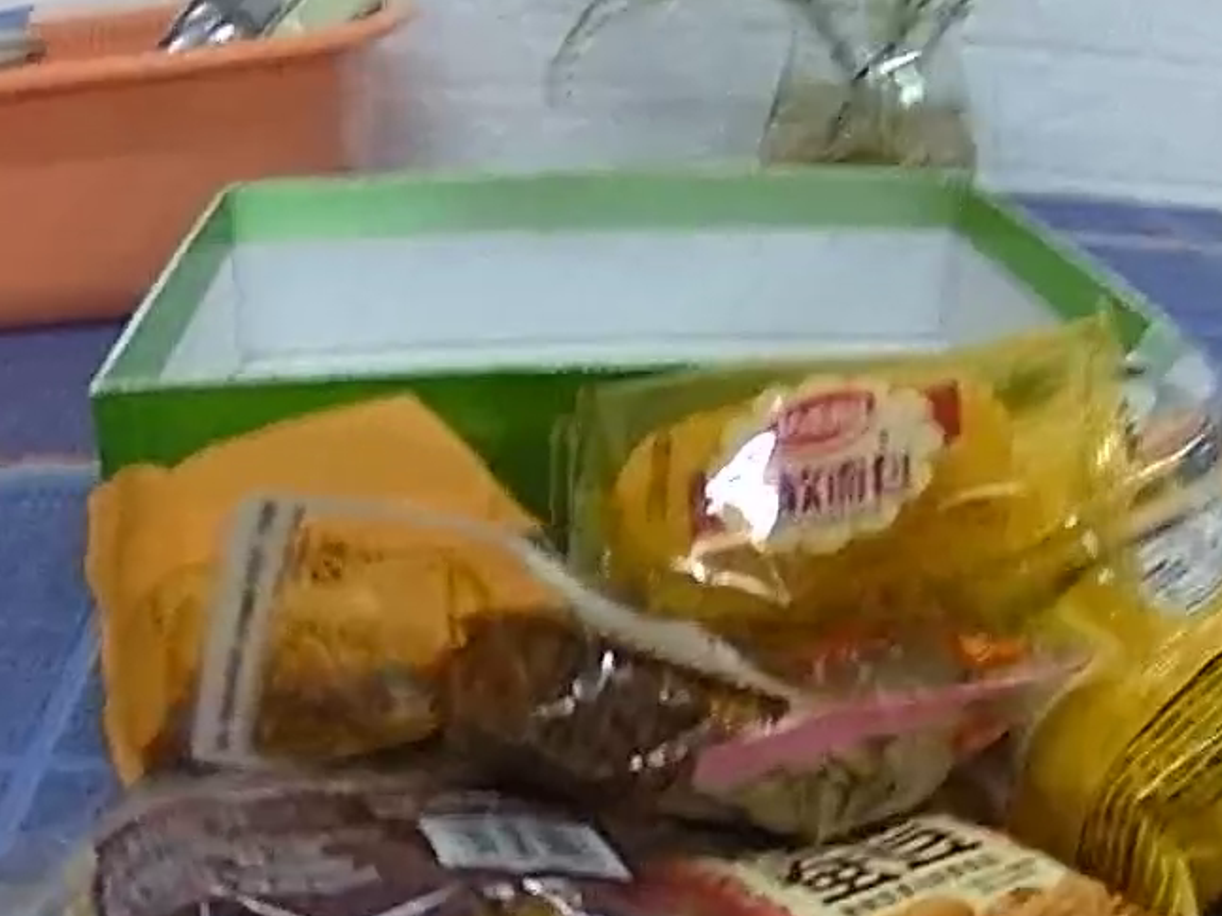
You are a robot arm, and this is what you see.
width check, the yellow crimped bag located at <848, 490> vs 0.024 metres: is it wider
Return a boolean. true
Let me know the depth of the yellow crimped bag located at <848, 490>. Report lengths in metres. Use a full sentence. The yellow crimped bag located at <848, 490> sits 0.237 metres from the camera.
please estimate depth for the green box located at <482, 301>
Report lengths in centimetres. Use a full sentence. The camera is separated from the green box located at <482, 301> by 52.3 centimetres.
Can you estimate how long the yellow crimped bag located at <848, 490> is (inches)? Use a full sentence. Along its longest axis, the yellow crimped bag located at <848, 490> measures 4.1 inches.
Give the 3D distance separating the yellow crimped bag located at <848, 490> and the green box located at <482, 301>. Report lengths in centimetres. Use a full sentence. Measured point to point, the yellow crimped bag located at <848, 490> and the green box located at <482, 301> are 31.0 centimetres apart.
